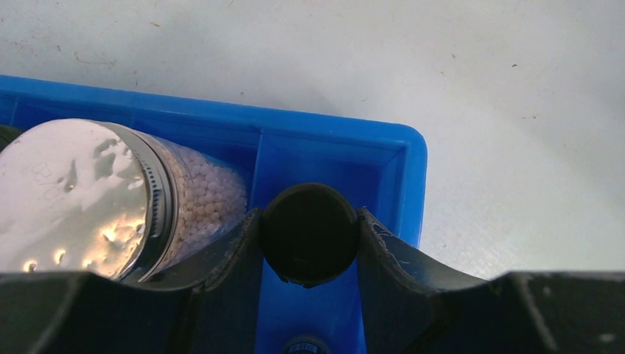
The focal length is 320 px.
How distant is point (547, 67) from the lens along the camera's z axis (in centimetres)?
24.1

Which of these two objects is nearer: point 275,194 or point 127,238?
point 127,238

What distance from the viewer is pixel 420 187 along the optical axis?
0.16 m

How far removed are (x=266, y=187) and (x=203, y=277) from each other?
0.421 feet

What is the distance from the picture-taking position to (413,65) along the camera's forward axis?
0.25m

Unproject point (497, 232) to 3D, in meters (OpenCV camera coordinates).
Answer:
(0.135, 0.040, 0.232)

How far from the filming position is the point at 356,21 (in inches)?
10.10

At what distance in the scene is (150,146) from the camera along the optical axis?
0.11 meters

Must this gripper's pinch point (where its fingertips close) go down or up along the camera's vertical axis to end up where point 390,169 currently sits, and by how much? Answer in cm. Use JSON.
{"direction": "up", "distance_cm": 2.3}

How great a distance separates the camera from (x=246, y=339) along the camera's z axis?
99 mm

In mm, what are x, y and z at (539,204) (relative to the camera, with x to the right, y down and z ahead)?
(166, 20, 232)

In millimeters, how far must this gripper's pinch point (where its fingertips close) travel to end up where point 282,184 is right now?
95

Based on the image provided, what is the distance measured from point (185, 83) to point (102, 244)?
0.20 metres

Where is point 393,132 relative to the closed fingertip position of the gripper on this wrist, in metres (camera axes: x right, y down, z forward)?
(0.042, -0.041, 0.011)

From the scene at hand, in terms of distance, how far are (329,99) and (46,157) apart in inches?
7.51

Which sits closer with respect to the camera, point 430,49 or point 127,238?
point 127,238

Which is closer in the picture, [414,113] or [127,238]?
[127,238]

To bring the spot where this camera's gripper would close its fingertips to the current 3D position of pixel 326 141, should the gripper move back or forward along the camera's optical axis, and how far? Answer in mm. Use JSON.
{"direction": "forward", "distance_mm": 32}

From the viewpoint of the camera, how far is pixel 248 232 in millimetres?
109

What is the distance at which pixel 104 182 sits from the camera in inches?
3.73

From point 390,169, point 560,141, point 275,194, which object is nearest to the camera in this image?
point 390,169

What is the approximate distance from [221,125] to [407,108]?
0.475 ft

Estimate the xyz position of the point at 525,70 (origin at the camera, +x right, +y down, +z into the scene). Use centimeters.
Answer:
(16.3, -8.3, 24.2)

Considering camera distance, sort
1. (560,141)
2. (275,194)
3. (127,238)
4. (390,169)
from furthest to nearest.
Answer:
(560,141) → (275,194) → (390,169) → (127,238)

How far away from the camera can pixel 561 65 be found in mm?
240

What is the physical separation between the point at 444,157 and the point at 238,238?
7.40 inches

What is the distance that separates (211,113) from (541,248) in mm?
244
